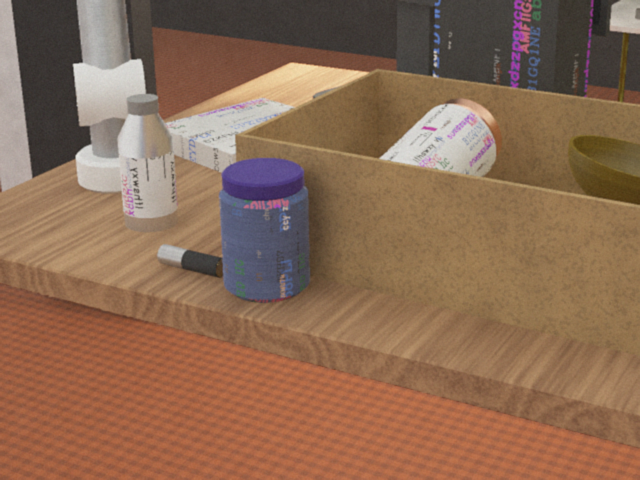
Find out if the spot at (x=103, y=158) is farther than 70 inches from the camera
no
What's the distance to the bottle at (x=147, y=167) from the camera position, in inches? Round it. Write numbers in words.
forty-four inches
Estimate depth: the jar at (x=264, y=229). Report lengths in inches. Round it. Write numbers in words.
thirty-eight inches
